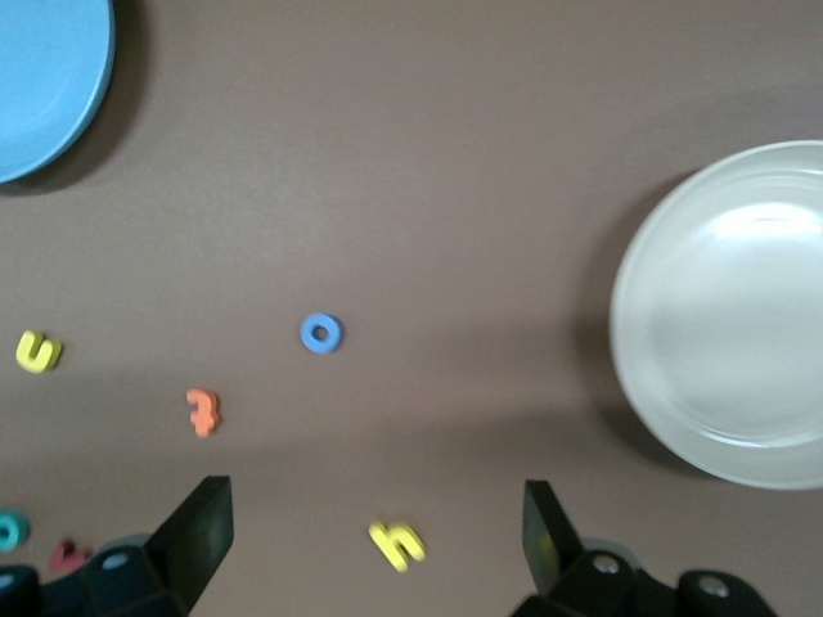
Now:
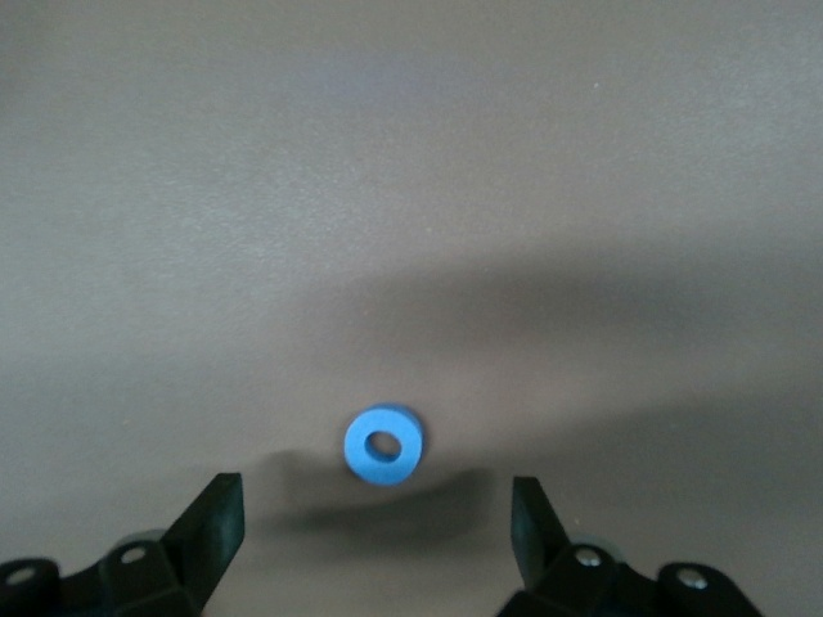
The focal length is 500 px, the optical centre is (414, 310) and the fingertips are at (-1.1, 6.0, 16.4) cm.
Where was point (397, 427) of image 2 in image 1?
[328, 325]
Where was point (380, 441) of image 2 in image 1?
[319, 331]
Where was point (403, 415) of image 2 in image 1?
[331, 320]
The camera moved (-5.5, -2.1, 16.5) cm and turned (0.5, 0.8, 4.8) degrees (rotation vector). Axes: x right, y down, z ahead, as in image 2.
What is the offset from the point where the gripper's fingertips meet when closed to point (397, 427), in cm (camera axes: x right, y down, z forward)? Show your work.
Same point in image 1: (328, 325)
Lens distortion: small
With the camera's turn undone = (328, 325) rotated by (-0.5, -0.8, -4.8) degrees = (323, 337)
Parallax in y = 337 - 427 = -90 px
Pixels from centre = 337 - 310 = 27 px
Depth = (focal length * move down - pixels from centre * move ahead) / parallax = (500 * (-2.1) - 27 * 16.5) / (-90) = (-1050 - 445.5) / (-90) = -1495.5 / (-90) = 16.6 cm
Right of the camera = (x - centre x) * depth / focal length = (397 - 414) * 16.6 / 500 = -0.6 cm
Down from the camera = (y - centre y) * depth / focal length = (427 - 310) * 16.6 / 500 = 3.9 cm
From the fingertips = (right, down, depth) - fingertips = (-0.6, 3.9, 16.6) - (-1.1, 6.0, 16.4) = (0.5, -2.1, 0.2) cm
Between the fingers? no
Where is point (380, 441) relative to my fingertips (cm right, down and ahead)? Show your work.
Same point in image 1: (319, 331)
Lens distortion: small
With the camera's turn undone = (319, 331) rotated by (-0.5, -0.8, -4.8) degrees = (314, 344)
Parallax in y = 344 - 441 = -97 px
Pixels from centre = 344 - 310 = 34 px
Depth = (focal length * move down - pixels from centre * move ahead) / parallax = (500 * (-2.1) - 34 * 16.5) / (-97) = (-1050 - 561) / (-97) = -1611 / (-97) = 16.6 cm
Right of the camera = (x - centre x) * depth / focal length = (380 - 414) * 16.6 / 500 = -1.1 cm
Down from the camera = (y - centre y) * depth / focal length = (441 - 310) * 16.6 / 500 = 4.3 cm
From the fingertips = (right, down, depth) - fingertips = (-1.1, 4.3, 16.6) - (-1.1, 6.0, 16.4) = (0.0, -1.7, 0.2) cm
Between the fingers? maybe
